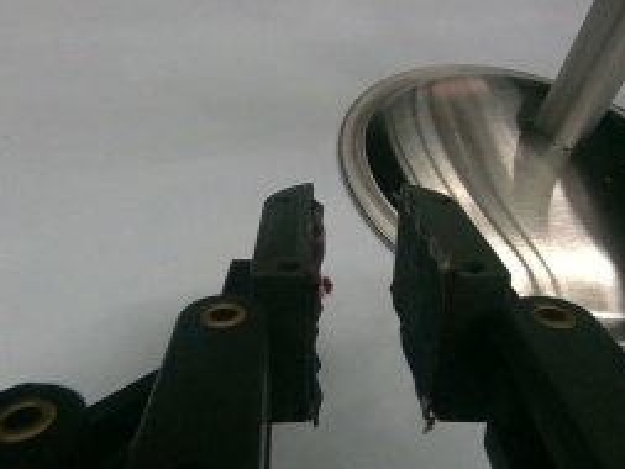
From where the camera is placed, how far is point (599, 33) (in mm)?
157

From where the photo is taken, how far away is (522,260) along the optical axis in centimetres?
16.4

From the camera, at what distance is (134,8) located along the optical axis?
0.824 ft

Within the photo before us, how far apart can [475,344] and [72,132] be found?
0.525 ft

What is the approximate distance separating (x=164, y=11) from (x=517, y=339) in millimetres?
241

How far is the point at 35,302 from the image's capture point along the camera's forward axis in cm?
13.7

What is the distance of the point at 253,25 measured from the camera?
254 millimetres

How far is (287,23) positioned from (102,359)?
0.626ft

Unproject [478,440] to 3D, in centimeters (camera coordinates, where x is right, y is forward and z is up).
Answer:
(3.9, 12.7, -4.8)

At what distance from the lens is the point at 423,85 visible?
8.89 inches

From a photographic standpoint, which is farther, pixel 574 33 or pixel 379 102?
pixel 574 33

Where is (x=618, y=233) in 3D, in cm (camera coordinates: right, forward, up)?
(10.0, 17.5, 0.1)

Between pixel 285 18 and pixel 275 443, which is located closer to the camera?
pixel 275 443

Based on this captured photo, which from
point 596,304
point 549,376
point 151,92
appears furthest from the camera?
point 151,92

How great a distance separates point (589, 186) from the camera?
18.7 centimetres

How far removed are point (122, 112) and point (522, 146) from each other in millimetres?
148

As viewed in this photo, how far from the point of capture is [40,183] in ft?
0.543

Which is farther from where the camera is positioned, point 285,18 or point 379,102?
point 285,18

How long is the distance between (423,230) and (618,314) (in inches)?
4.01

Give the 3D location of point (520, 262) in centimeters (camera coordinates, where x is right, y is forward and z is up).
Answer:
(6.3, 16.4, -0.8)

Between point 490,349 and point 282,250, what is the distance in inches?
1.30

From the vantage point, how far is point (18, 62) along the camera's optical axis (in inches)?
8.22

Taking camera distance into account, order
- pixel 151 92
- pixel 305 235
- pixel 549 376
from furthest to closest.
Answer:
pixel 151 92 > pixel 305 235 > pixel 549 376
